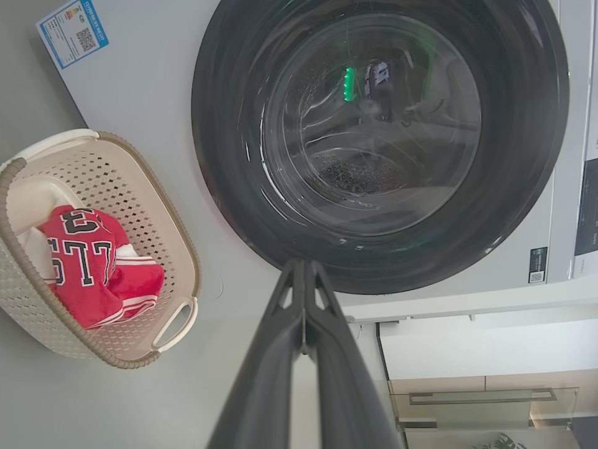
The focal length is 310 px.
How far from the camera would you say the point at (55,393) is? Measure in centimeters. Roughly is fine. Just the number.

42

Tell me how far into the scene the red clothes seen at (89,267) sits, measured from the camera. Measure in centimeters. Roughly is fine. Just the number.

36

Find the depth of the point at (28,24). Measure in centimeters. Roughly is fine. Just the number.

43

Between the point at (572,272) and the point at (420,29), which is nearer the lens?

point at (420,29)

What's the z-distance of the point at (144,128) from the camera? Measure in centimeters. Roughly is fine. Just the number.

45

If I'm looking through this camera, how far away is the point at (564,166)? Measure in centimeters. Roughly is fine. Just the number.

41

